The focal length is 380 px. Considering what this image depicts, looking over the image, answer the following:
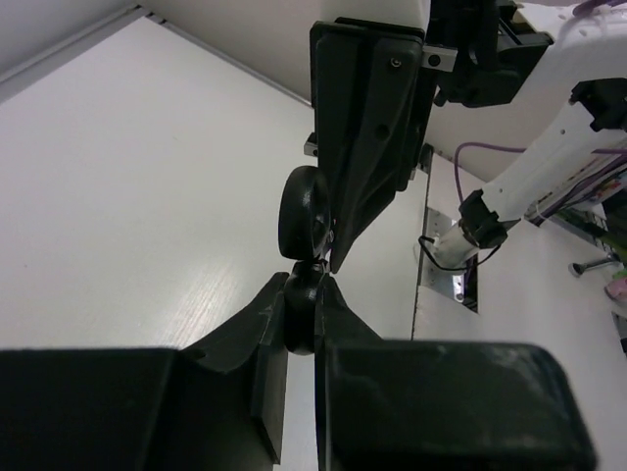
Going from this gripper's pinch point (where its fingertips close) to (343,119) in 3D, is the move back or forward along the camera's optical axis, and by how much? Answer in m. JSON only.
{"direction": "forward", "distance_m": 0.052}

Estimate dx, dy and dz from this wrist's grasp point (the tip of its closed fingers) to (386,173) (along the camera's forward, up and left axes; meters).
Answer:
(0.075, 0.056, -0.047)

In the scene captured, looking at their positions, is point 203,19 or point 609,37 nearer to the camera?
point 609,37

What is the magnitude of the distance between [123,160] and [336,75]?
0.470 meters

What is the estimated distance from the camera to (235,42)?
2.816 ft

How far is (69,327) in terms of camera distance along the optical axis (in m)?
0.418

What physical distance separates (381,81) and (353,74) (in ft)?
0.049

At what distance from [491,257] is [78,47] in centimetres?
86.7

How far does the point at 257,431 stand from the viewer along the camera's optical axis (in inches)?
2.69

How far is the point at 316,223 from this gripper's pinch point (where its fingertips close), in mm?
29

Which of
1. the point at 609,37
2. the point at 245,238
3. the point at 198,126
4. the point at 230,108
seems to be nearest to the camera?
the point at 609,37

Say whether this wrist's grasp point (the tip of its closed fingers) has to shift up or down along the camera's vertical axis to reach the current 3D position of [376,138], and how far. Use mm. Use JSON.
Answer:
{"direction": "up", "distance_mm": 70}

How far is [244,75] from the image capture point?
30.92 inches

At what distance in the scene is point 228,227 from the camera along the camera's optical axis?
571 millimetres

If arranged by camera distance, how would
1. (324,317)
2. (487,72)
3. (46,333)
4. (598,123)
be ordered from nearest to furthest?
(324,317) → (487,72) → (46,333) → (598,123)

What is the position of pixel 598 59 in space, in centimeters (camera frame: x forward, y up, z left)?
(32.5, 15.5, -24.2)

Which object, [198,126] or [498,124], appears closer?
[198,126]

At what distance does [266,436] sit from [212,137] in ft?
2.093

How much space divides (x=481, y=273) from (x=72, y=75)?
0.803 metres

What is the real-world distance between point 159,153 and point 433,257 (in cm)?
50.7

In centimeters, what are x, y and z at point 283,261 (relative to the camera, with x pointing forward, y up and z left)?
(57.8, -3.1, 4.9)

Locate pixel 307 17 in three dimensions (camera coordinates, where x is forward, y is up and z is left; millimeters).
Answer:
(783, 460, 19)

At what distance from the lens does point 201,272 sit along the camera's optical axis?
0.516m

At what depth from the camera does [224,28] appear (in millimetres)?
843

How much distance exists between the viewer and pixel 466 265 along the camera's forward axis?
29.23 inches

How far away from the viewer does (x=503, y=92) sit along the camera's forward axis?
287 millimetres

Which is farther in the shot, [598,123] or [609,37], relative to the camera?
[598,123]
